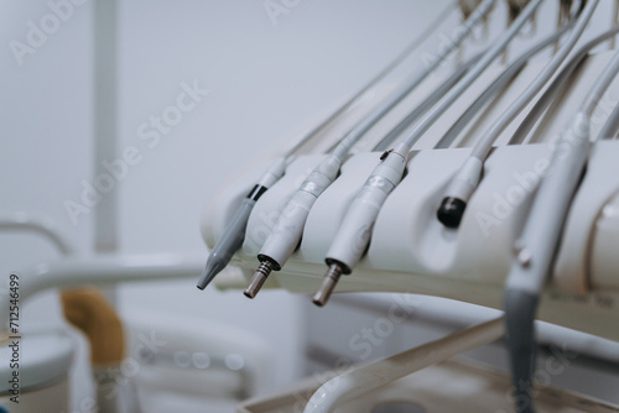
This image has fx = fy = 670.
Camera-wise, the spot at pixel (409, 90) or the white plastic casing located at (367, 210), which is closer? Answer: It's the white plastic casing located at (367, 210).
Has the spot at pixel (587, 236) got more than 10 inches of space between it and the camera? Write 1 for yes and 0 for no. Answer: 1
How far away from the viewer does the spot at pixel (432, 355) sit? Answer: I'd estimate 21.9 inches.
